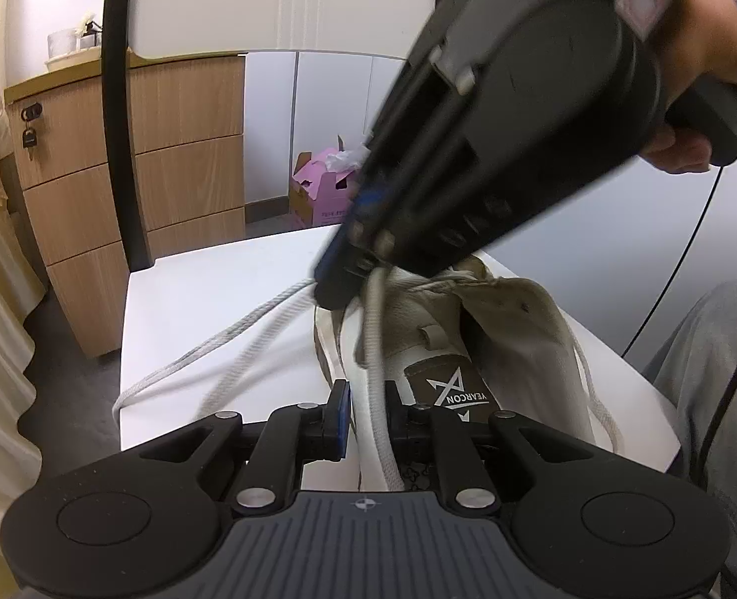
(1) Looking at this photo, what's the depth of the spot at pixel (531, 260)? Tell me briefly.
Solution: 0.584m or so.
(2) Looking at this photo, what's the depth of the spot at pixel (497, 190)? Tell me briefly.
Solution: 0.083m or so.
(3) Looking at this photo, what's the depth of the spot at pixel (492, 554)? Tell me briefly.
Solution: 0.045m or so.
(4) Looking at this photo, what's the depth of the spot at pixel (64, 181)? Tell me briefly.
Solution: 0.415m or so.
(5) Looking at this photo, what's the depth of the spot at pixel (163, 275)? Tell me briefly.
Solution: 0.292m or so.
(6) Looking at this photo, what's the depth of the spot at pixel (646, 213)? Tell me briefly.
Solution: 0.393m or so.
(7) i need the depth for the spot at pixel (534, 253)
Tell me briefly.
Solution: About 0.576m.
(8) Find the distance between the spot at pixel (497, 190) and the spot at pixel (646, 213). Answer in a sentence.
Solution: I'd say 0.473m.
